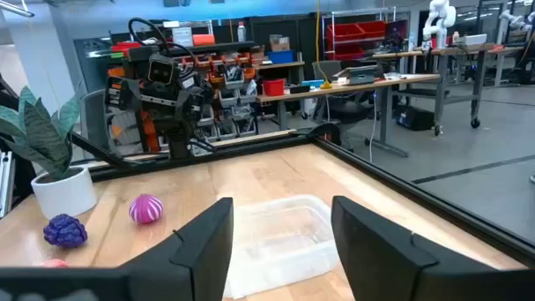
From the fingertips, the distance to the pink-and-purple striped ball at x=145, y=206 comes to 0.42 meters.
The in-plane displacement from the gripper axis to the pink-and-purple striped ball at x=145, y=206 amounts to 0.19 meters to the left and 0.19 meters down.
